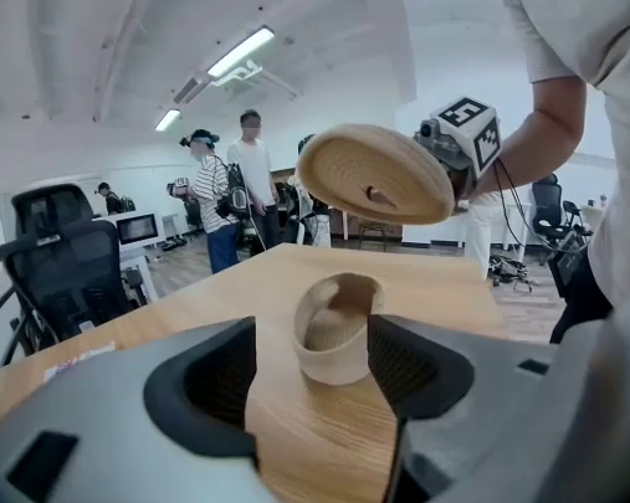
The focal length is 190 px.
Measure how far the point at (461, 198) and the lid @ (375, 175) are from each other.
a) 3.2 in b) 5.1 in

b

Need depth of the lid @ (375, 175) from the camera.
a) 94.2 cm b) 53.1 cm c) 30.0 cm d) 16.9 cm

d

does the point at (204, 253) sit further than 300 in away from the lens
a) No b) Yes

a

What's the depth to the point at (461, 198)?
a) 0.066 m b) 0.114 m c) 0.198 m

c

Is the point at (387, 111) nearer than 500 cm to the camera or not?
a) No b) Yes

b

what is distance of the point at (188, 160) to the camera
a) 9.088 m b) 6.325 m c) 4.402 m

c

